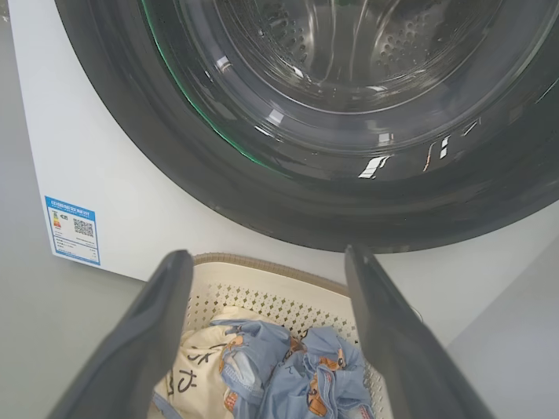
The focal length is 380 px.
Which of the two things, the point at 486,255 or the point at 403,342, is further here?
the point at 486,255

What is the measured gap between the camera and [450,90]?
350 millimetres

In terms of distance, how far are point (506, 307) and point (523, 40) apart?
622 millimetres

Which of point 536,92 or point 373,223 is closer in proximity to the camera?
point 536,92

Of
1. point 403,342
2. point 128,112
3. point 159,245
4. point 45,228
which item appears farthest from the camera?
point 45,228

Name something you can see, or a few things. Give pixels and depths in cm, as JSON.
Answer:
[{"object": "blue label sticker", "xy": [73, 229], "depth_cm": 52.1}, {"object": "basket", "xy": [264, 291], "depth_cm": 51.4}, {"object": "clothes", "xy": [295, 394], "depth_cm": 42.5}]

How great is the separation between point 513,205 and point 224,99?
0.926 ft

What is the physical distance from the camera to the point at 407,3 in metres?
0.338

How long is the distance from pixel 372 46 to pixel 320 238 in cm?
19.5

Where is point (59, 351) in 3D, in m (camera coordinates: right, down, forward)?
(-0.280, 0.182, 0.485)

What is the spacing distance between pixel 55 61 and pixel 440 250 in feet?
1.494

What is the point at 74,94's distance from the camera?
1.290 ft

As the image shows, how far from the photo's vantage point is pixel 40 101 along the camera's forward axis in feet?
1.330

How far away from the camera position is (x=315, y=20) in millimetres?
363

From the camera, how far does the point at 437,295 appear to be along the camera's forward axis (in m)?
0.494

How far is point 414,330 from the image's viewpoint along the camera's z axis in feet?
0.244

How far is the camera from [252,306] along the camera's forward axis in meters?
0.529

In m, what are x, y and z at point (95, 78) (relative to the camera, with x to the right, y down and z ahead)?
(-0.166, -0.119, 0.350)
